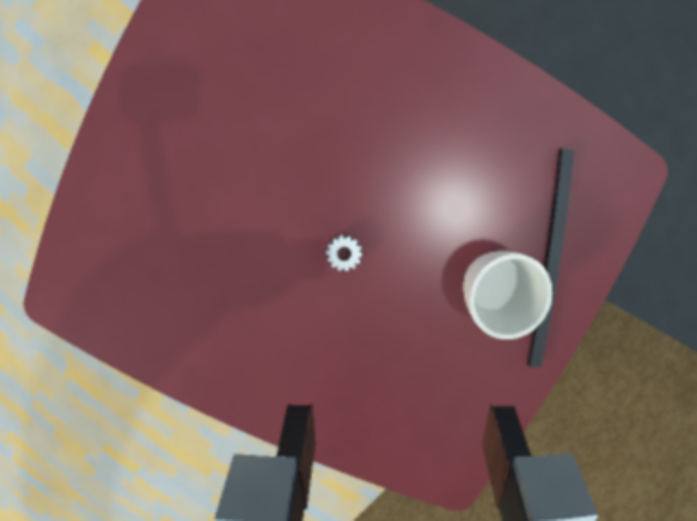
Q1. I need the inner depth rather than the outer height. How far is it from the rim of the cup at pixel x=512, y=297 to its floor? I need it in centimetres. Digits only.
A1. 4.2

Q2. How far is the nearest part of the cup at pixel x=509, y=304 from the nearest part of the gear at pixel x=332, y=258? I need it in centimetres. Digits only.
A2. 7.7

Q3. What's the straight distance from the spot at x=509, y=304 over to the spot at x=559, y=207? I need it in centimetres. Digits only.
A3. 8.5

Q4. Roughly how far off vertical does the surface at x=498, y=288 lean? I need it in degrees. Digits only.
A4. 90

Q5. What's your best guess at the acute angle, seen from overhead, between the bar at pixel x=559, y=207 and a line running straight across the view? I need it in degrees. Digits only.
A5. 86

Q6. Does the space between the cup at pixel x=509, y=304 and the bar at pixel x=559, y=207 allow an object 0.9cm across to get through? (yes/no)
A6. yes

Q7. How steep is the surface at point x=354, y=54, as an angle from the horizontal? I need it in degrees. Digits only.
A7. 0

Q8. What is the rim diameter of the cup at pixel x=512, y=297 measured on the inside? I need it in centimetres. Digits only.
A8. 5.5

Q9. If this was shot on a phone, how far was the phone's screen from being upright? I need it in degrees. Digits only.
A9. 78

